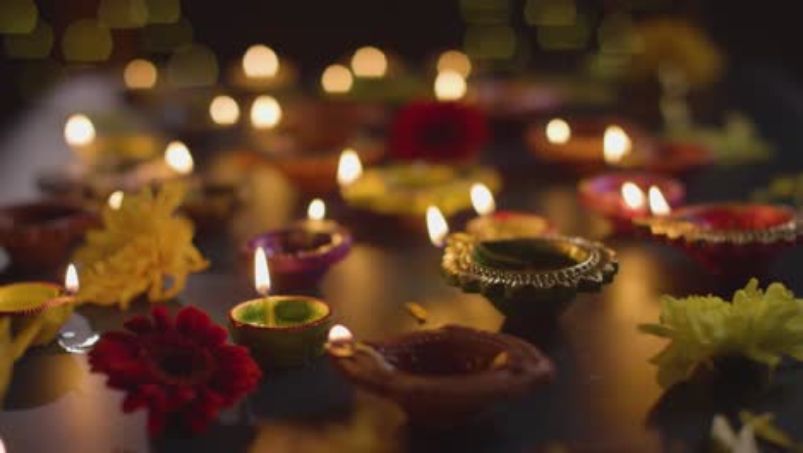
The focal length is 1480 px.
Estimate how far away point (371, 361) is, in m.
0.551
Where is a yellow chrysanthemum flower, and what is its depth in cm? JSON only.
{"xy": [139, 251], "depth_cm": 68.0}
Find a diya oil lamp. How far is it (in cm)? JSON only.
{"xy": [441, 371], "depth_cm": 57.1}
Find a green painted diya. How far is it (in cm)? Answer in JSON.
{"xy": [527, 271], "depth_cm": 63.0}
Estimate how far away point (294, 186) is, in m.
0.900
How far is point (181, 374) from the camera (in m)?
0.569
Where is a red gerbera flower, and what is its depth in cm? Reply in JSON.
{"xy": [175, 368], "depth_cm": 57.3}
